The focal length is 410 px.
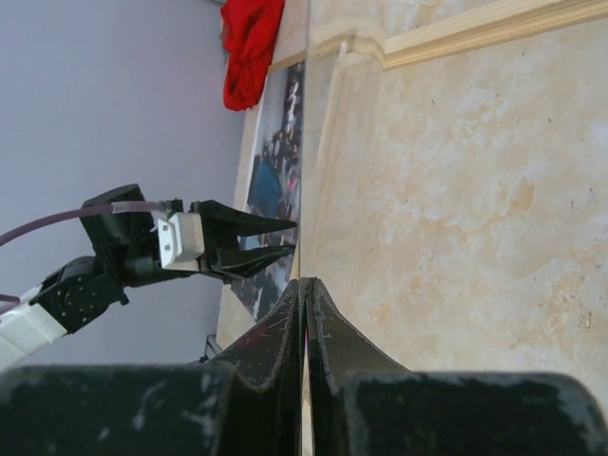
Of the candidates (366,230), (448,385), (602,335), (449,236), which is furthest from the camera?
(366,230)

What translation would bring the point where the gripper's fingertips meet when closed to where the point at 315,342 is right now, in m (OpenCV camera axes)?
(0.002, 0.004, -0.059)

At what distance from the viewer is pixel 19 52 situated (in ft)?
2.455

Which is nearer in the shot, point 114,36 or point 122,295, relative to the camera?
point 122,295

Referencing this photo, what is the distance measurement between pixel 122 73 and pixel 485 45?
2.421 feet

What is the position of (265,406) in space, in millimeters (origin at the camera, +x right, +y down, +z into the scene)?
(-4, 19, 43)

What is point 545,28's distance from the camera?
0.250 m

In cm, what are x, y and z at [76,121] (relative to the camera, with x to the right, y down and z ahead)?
(-43.1, -20.2, 78.8)

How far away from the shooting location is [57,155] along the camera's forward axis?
2.553 feet

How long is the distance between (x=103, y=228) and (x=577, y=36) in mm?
455

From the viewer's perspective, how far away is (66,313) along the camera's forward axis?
459mm

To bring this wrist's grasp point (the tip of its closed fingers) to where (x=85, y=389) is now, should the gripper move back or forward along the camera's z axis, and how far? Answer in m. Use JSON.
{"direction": "back", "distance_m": 0.116}

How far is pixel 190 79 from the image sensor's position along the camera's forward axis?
0.872 m

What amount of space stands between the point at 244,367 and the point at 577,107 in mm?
243

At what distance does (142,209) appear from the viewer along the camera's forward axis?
45.1cm

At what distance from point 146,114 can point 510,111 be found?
0.747m

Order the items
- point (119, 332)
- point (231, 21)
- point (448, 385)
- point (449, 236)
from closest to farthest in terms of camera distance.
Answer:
1. point (448, 385)
2. point (449, 236)
3. point (231, 21)
4. point (119, 332)

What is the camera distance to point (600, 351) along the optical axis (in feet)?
0.650

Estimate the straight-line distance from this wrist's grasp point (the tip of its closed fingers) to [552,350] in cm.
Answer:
16.1

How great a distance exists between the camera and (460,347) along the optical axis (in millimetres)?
278

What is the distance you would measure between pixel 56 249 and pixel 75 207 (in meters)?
0.086

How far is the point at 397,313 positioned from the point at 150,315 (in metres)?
0.663

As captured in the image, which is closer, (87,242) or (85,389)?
(85,389)

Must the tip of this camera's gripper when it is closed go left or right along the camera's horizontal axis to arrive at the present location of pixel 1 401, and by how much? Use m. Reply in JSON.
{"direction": "left", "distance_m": 0.025}

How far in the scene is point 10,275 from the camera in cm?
75.6

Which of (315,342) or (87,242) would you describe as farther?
(87,242)

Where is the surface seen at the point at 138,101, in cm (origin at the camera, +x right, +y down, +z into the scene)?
(-33.2, -25.4, 83.2)
